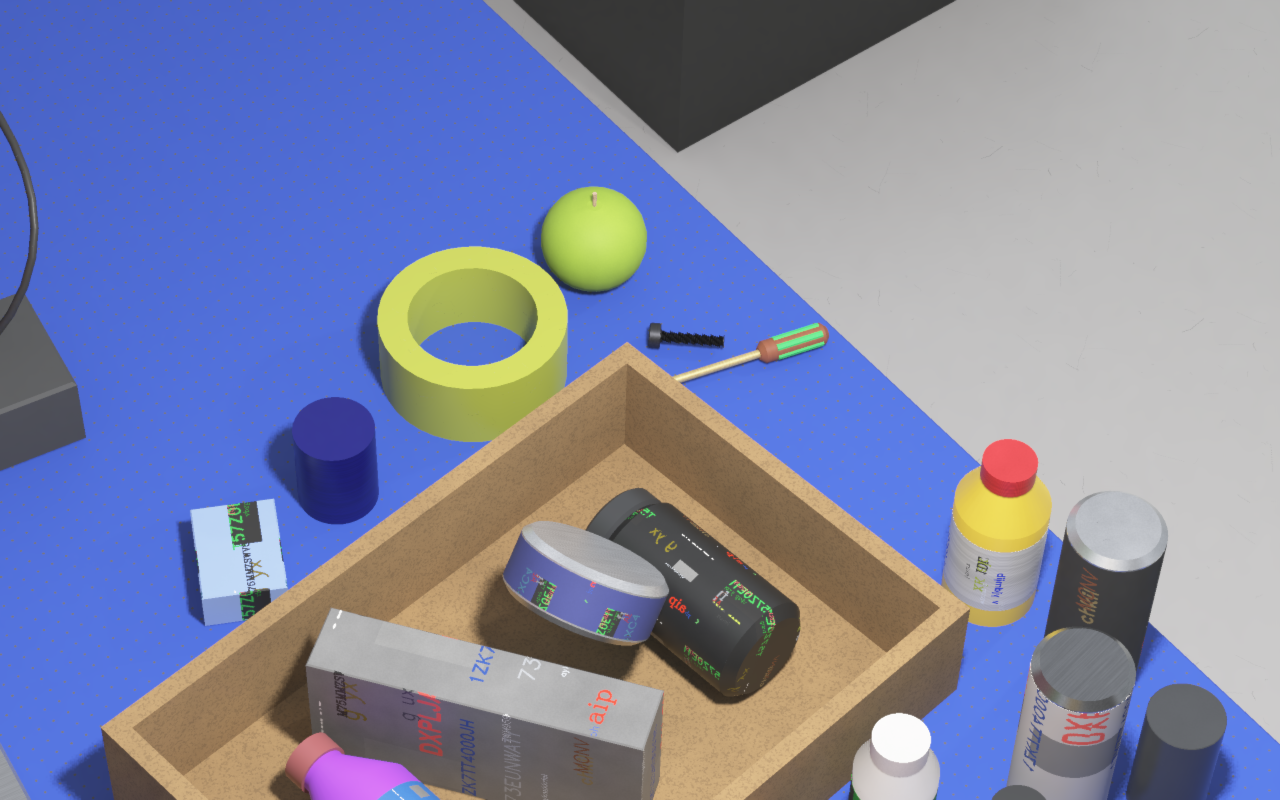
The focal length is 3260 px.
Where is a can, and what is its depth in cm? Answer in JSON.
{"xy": [1073, 715], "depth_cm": 163.1}
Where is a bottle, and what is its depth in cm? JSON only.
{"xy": [896, 762], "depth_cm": 165.1}
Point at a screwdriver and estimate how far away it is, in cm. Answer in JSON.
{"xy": [769, 350], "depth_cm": 193.2}
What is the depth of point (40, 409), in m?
1.854
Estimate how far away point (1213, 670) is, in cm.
279.1
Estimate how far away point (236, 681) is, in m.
1.726
